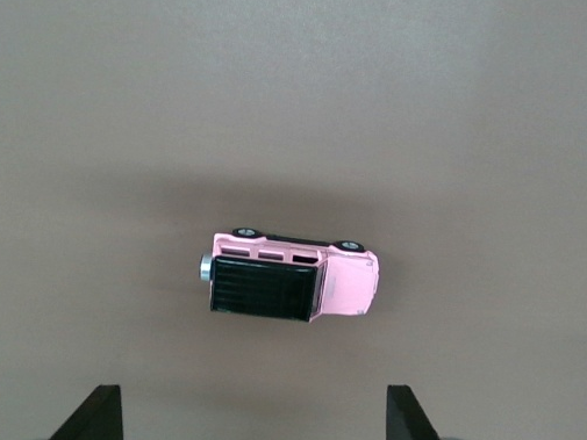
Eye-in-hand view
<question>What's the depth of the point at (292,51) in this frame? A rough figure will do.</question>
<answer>The range from the camera to the point at (292,51) is 0.31 meters.</answer>
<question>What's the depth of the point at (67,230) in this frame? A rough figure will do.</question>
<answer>The range from the camera to the point at (67,230) is 0.35 meters.</answer>
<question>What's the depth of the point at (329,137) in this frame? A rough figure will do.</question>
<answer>The range from the camera to the point at (329,137) is 0.33 meters.</answer>
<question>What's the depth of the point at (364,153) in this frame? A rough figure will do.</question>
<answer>The range from the camera to the point at (364,153) is 0.33 meters.</answer>
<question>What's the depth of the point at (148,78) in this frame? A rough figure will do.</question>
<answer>The range from the camera to the point at (148,78) is 0.32 meters.</answer>
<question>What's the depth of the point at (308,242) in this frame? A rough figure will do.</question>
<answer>The range from the camera to the point at (308,242) is 0.35 meters.</answer>
